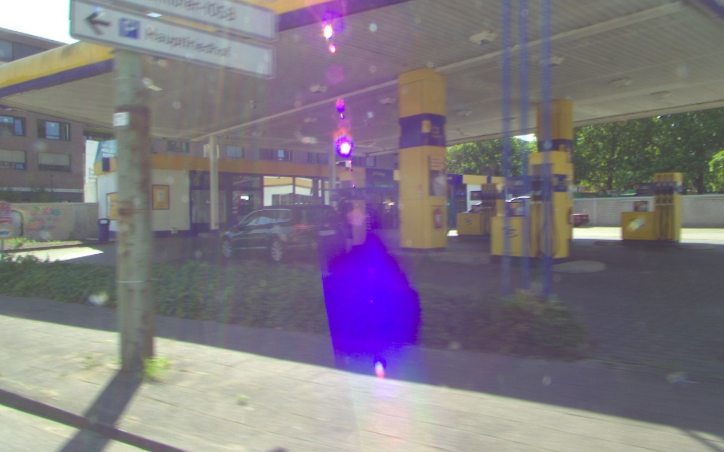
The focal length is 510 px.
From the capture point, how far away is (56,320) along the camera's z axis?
726 cm

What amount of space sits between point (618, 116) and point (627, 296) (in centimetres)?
1515

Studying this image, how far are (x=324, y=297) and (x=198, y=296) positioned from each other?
2.31m

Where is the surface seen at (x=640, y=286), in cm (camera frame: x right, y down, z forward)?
(474, 99, 879)

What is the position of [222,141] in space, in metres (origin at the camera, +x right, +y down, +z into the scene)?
(-7.03, -4.09, 25.61)

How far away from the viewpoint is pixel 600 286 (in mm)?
8681

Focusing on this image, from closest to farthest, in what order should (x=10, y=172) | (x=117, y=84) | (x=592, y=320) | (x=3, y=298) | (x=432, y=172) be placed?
(x=117, y=84) → (x=592, y=320) → (x=3, y=298) → (x=432, y=172) → (x=10, y=172)

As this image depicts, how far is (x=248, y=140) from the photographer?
25488 millimetres

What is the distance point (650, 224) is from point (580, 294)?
9.09 m

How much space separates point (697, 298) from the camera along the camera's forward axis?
7842mm

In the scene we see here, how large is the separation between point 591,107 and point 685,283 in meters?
11.2

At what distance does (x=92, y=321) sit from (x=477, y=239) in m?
15.6

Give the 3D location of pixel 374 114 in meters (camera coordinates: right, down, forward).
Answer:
(0.45, -4.01, 19.08)

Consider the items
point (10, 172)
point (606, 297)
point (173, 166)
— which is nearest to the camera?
point (606, 297)

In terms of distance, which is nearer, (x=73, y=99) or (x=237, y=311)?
(x=237, y=311)

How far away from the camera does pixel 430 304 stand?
5522mm

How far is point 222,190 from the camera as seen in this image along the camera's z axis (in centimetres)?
2419

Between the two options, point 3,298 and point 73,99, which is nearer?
point 3,298

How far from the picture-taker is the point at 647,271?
10.3 meters

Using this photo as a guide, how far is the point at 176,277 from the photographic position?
336 inches

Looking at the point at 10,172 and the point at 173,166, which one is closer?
the point at 173,166

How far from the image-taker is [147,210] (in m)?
4.83

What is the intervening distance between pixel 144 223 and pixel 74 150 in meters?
51.6
